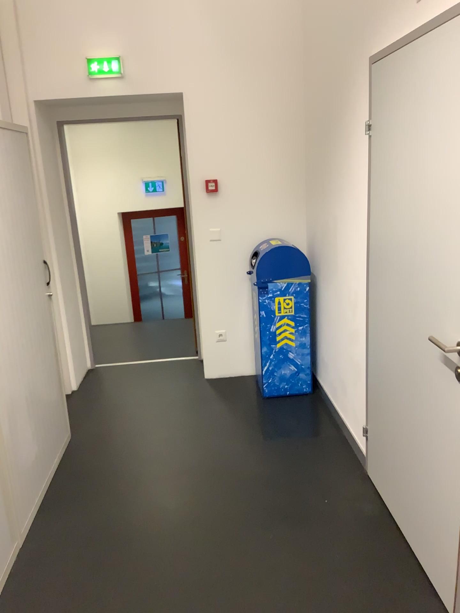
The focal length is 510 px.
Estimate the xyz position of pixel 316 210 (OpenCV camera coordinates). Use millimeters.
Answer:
(589, -601, 3467)

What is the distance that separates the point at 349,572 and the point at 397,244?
133 centimetres

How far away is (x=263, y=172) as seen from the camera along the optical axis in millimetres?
3684

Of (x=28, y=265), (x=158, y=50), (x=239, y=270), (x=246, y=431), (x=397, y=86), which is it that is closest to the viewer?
(x=397, y=86)

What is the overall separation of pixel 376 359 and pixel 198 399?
162 centimetres

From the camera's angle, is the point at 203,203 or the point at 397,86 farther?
the point at 203,203

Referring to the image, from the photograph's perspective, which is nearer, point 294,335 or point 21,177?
point 21,177

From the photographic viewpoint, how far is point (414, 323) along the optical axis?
1941 mm

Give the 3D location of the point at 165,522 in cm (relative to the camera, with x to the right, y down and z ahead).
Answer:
(-30, 104, 241)

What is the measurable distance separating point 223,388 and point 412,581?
2059 millimetres

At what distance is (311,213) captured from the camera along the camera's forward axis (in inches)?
141

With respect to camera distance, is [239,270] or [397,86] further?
[239,270]

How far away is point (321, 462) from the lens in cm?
283

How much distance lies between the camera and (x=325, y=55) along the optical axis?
292 cm

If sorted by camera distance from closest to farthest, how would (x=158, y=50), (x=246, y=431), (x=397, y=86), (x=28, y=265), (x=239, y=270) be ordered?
(x=397, y=86), (x=28, y=265), (x=246, y=431), (x=158, y=50), (x=239, y=270)

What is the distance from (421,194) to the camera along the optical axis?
1.79 meters

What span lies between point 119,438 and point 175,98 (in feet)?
7.57

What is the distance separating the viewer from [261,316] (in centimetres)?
350

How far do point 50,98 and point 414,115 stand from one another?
8.57 feet

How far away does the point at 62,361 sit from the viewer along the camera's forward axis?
327cm

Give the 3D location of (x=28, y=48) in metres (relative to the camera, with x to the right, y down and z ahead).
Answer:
(-1.31, -1.65, 3.38)

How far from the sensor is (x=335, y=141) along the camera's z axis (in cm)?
286

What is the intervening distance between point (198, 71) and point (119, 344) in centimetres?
257
